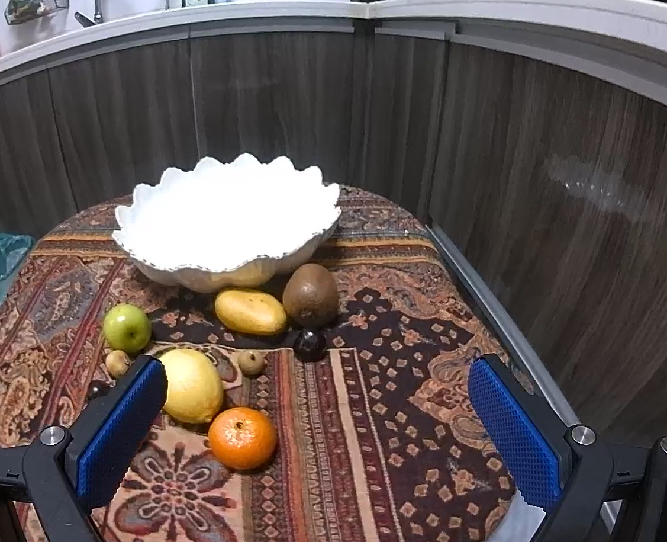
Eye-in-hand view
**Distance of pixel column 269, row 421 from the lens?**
around 24.6 cm

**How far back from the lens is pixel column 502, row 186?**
around 42.1 cm

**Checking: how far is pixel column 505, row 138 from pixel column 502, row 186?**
around 6.1 cm

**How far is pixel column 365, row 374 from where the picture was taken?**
around 31.3 cm

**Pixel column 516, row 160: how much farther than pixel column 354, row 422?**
around 11.0 cm

